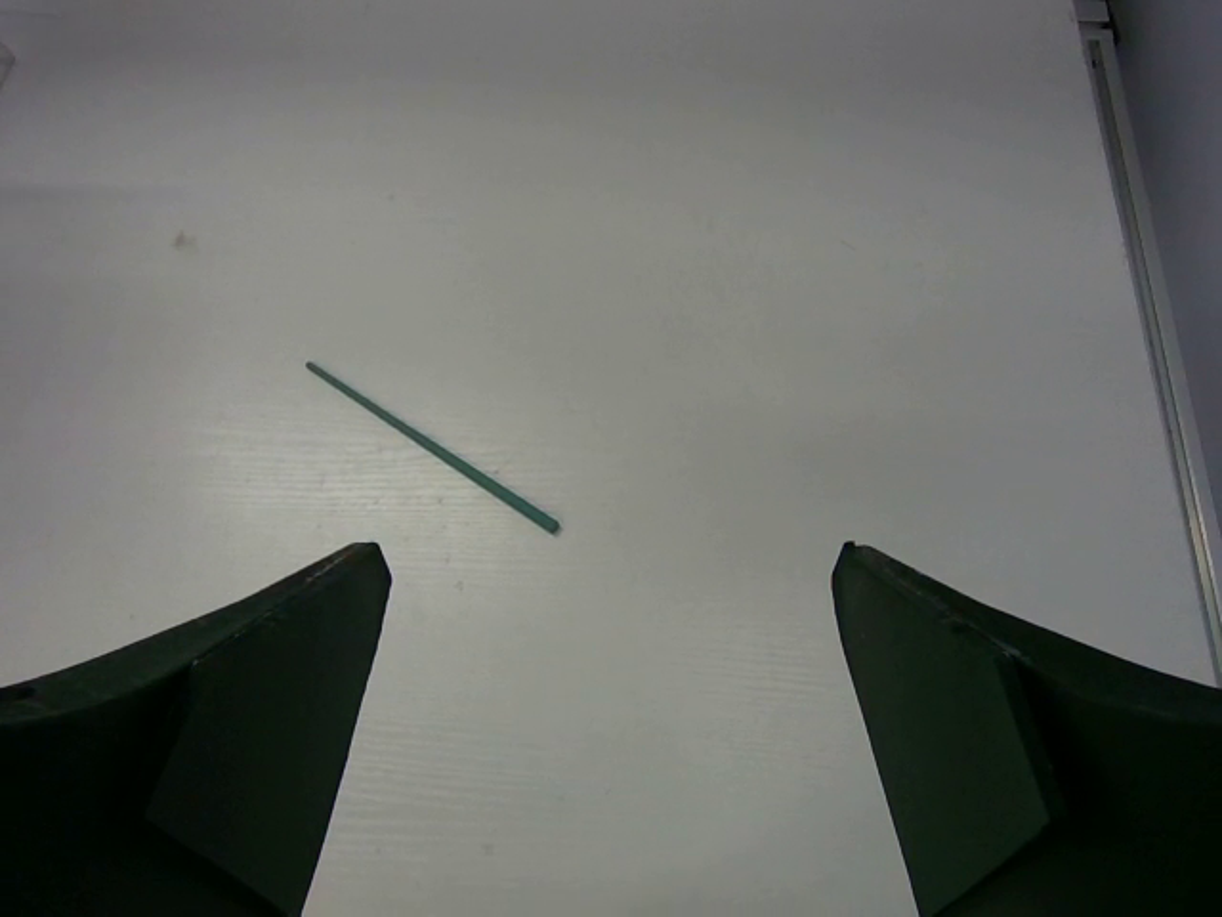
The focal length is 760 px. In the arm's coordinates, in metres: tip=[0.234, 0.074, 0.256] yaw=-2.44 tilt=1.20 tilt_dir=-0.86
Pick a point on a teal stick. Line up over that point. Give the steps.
Teal stick: pixel (548, 524)
Spot straight below the gripper: (618, 664)
Gap right in the picture ≈ -0.038 m
Gap up in the picture ≈ 0.076 m
Picture right, in the arm's axes = (cos(yaw), sin(yaw)) = (cos(-2.44), sin(-2.44)) = (-0.764, -0.645)
Picture up, in the arm's axes = (-sin(yaw), cos(yaw)) = (0.645, -0.764)
Move = gap right × picture right + gap up × picture up = -0.038 × (-0.764, -0.645) + 0.076 × (0.645, -0.764) = (0.078, -0.034) m
Target = tip + move = (0.234, 0.074) + (0.078, -0.034) = (0.312, 0.040) m
Length of the move = √(0.078² + (-0.034)²) = 0.085 m
Already lined up (within 0.02 m)? 0.085 ≥ 0.02, so no
